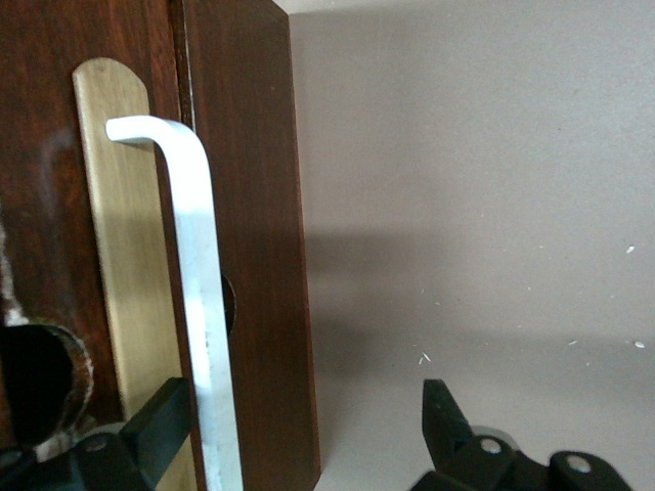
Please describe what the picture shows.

The picture shows a dark brown wooden panel with a silvery handle on a pale gold plate and a round hole, beside a plain greyish surface, with black gripper fingers at the lower edge.

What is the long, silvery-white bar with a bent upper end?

It is a handle.

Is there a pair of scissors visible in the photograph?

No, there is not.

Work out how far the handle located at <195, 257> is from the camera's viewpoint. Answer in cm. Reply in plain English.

The handle located at <195, 257> sits about 13.2 centimetres away.

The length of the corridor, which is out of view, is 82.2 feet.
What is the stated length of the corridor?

The stated length of the corridor is 82.2 feet.

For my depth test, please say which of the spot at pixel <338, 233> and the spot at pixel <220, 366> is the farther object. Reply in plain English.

The spot at pixel <338, 233> is the farther one.

